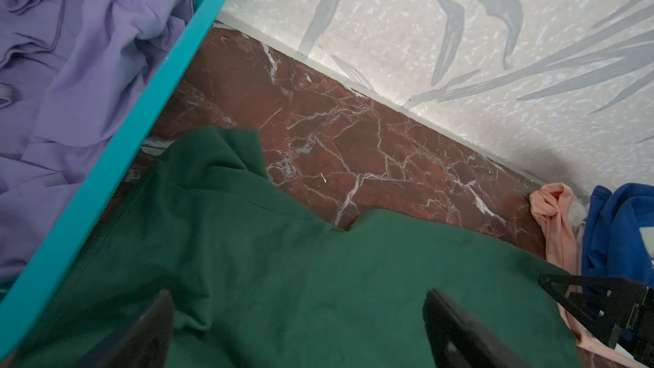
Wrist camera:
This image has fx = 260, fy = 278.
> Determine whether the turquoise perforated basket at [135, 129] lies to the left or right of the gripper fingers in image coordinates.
left
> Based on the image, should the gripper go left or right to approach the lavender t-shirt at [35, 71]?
left
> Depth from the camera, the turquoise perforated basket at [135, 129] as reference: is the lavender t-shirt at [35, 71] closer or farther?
farther
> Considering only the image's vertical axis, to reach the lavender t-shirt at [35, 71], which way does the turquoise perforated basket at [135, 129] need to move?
up
